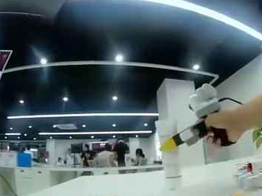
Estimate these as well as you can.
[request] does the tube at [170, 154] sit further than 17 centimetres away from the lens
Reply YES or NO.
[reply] YES.
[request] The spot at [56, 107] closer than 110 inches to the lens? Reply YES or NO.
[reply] NO.
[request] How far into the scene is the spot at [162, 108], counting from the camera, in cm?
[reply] 342.2 centimetres.
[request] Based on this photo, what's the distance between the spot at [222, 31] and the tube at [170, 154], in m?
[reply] 2.626 metres.
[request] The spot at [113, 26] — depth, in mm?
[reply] 2326 millimetres.
